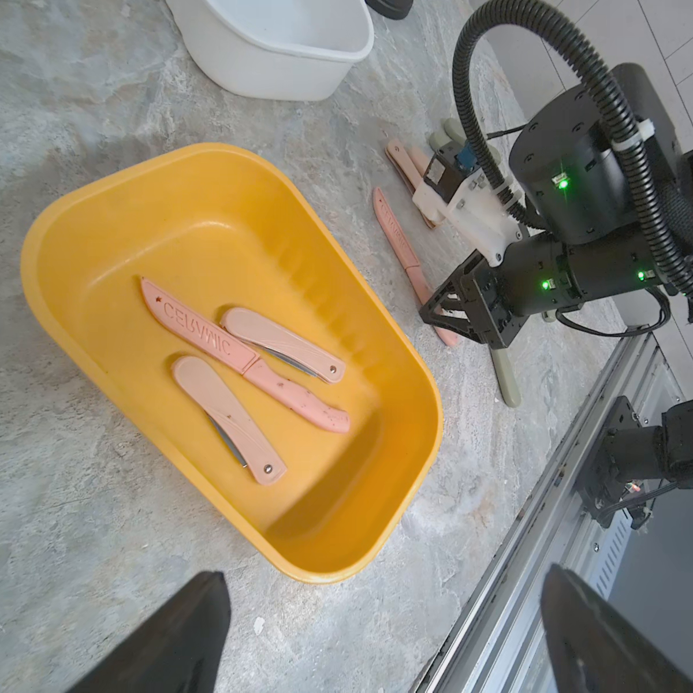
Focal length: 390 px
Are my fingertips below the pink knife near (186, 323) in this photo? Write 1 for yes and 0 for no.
1
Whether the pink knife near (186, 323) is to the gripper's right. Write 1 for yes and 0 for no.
0
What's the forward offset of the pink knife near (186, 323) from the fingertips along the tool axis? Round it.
18 cm
